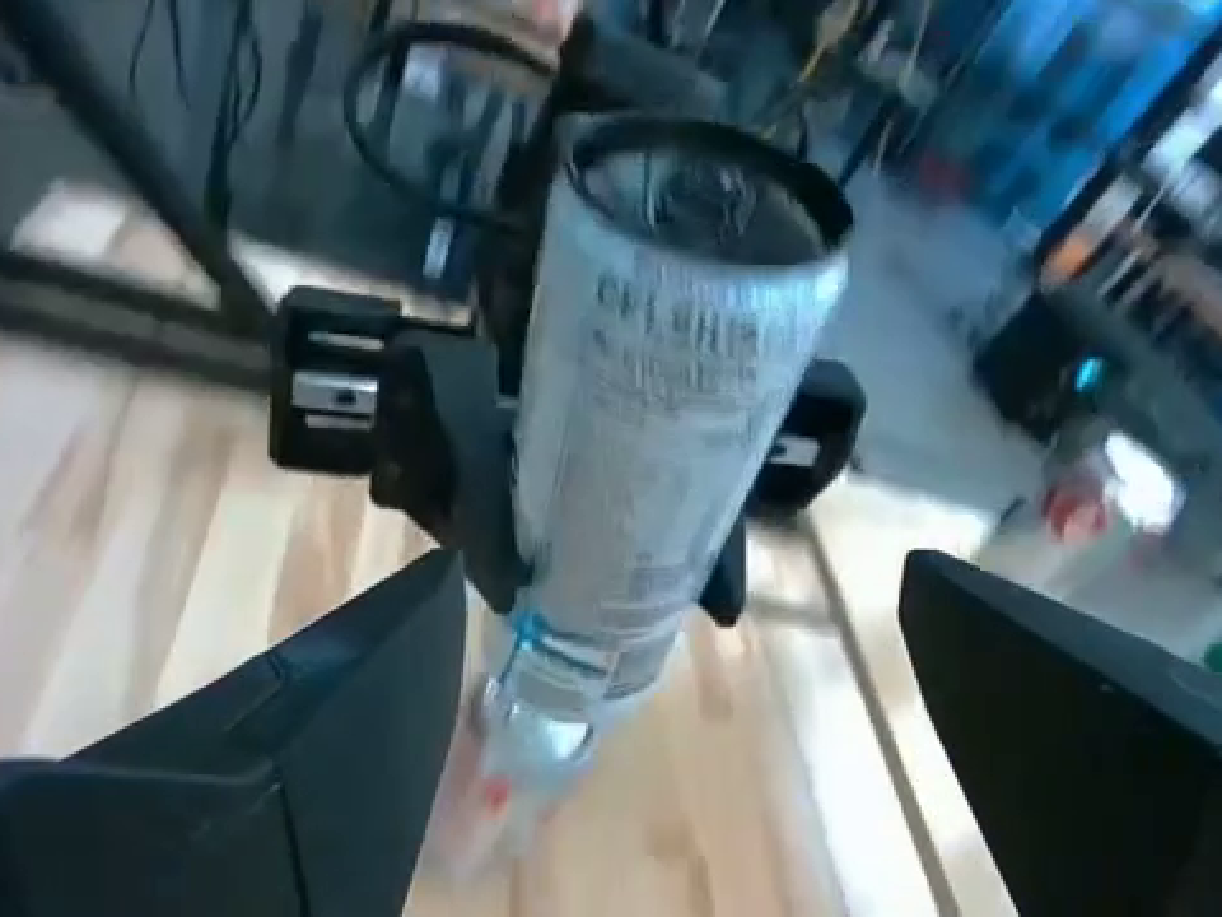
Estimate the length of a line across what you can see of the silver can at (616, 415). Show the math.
True size: about 5.0 cm
Edge pixels: (520, 401), (772, 440)
Apparent size = sqrt((772 - 520)^2 + (440 - 401)^2) = 255 px
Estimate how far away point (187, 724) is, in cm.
6.1
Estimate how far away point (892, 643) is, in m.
0.457
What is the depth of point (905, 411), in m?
3.059
